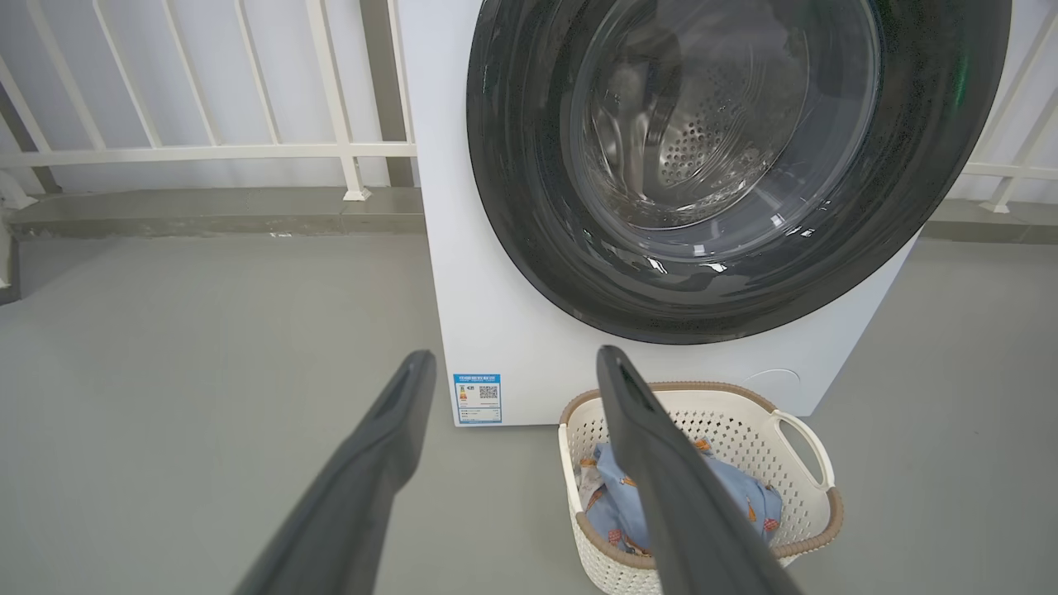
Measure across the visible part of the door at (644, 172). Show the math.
Physical span ≈ 46.6 cm
Edge pixels: (474, 172), (959, 172)
Span in the image = 959 - 474 = 485 px
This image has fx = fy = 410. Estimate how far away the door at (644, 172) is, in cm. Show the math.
Depth = focal length · physical span / span in the image = 410 · 46.6 / 485 = 39.4 cm
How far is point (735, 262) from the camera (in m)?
0.459
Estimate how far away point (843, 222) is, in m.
0.419
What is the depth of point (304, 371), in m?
0.723
